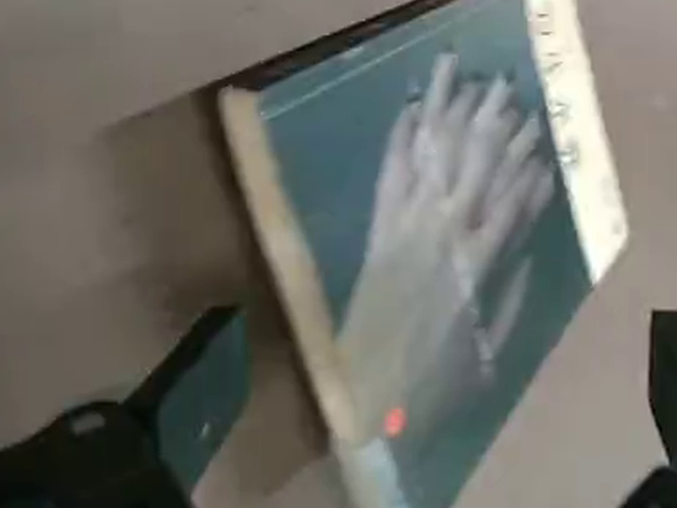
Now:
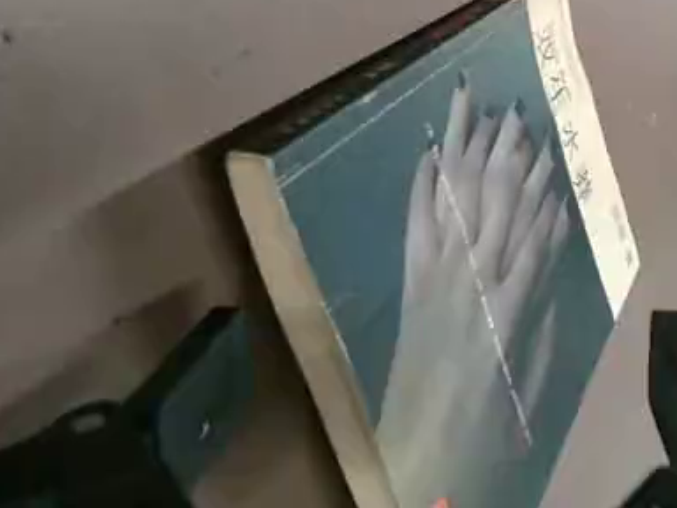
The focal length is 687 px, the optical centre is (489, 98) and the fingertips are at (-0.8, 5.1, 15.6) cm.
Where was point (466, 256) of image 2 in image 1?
[440, 202]
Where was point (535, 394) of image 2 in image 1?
[503, 335]
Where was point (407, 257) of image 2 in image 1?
[379, 193]
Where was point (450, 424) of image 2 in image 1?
[411, 348]
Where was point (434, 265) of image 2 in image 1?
[406, 204]
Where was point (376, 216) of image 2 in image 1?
[353, 154]
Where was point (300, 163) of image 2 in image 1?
[285, 101]
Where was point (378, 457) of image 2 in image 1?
[339, 365]
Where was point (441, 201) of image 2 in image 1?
[419, 150]
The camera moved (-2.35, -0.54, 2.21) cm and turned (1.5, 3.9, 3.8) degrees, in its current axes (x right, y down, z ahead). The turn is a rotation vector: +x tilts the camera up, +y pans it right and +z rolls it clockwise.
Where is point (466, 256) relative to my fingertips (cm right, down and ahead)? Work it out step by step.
In image 1: (440, 202)
Lens distortion: small
With the camera's turn undone = (440, 202) rotated by (-1.5, -3.9, -3.8) degrees = (400, 226)
Parallax in x = 400 − 466 = -66 px
Pixels from centre = 400 − 489 = -89 px
Depth = (focal length × move right − pixels from centre × move ahead) / parallax = (687 × (-2.35) − (-89) × 2.21) / (-66) = (-1614.45 − (-196.69)) / (-66) = -1417.76 / (-66) = 21.5 cm
Right of the camera = (x − centre x) × depth / focal length = (466 − 489) × 21.5 / 687 = -0.7 cm
Down from the camera = (y − centre y) × depth / focal length = (256 − 98) × 21.5 / 687 = 4.9 cm
From the fingertips = (right, down, depth) − fingertips = (-0.7, 4.9, 21.5) − (-0.8, 5.1, 15.6) = (0.1, -0.2, 5.9) cm
Would the fingertips close on that exact spot? no
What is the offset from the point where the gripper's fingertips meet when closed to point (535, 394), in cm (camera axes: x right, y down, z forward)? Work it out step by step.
In image 1: (503, 335)
Lens distortion: small
With the camera's turn undone = (503, 335) rotated by (-1.5, -3.9, -3.8) degrees = (473, 355)
Parallax in x = 473 − 535 = -62 px
Pixels from centre = 473 − 489 = -16 px
Depth = (focal length × move right − pixels from centre × move ahead) / parallax = (687 × (-2.35) − (-16) × 2.21) / (-62) = (-1614.45 − (-35.36)) / (-62) = -1579.09 / (-62) = 25.5 cm
Right of the camera = (x − centre x) × depth / focal length = (535 − 489) × 25.5 / 687 = 1.7 cm
Down from the camera = (y − centre y) × depth / focal length = (394 − 98) × 25.5 / 687 = 11.0 cm
From the fingertips = (right, down, depth) − fingertips = (1.7, 11.0, 25.5) − (-0.8, 5.1, 15.6) = (2.5, 5.9, 9.9) cm
Would the fingertips close on that exact spot? no
